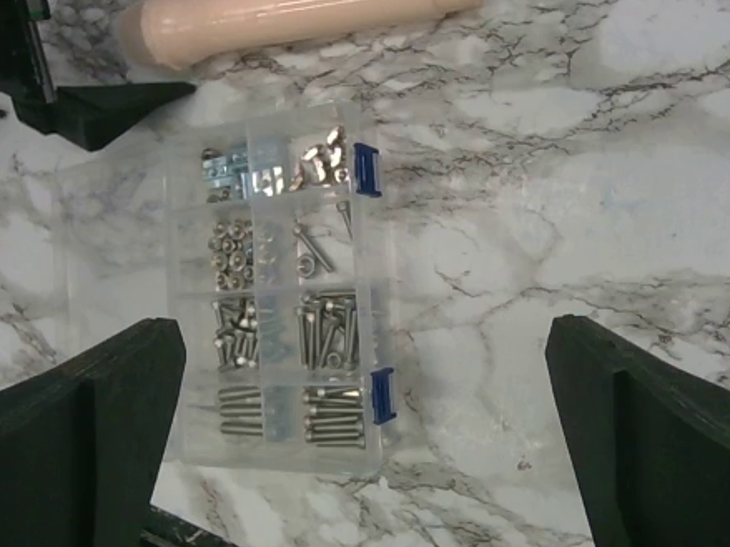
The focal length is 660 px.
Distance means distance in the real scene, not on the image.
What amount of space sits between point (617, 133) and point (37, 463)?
0.977ft

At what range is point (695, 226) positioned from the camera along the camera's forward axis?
0.300m

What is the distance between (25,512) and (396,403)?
29.3 centimetres

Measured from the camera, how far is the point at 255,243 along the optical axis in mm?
410

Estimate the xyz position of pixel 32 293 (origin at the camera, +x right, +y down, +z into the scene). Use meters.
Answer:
(-0.259, 0.015, 0.517)

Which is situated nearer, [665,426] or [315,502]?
[665,426]

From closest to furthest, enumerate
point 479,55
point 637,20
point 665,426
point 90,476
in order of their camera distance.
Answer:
point 665,426 < point 90,476 < point 637,20 < point 479,55

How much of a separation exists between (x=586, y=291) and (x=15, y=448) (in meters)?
0.284

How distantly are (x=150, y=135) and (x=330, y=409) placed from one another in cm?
23.3

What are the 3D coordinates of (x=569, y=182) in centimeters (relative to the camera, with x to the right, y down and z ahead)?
(10.4, -4.7, 32.7)

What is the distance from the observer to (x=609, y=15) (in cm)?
31.8

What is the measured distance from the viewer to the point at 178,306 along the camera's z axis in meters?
0.446

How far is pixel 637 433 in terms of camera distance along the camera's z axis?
97mm

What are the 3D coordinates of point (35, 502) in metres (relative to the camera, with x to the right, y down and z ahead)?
(-0.045, 0.031, 0.091)

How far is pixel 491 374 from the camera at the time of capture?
1.136 feet

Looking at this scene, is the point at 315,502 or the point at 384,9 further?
the point at 315,502

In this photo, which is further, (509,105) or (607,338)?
(509,105)

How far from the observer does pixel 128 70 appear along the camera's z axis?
47.2 centimetres

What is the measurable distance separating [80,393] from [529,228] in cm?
27.1

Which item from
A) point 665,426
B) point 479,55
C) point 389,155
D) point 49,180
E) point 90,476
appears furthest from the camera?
point 49,180

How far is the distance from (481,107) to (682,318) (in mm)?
149

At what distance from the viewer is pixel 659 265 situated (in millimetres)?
308

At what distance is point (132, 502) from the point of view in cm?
12.3
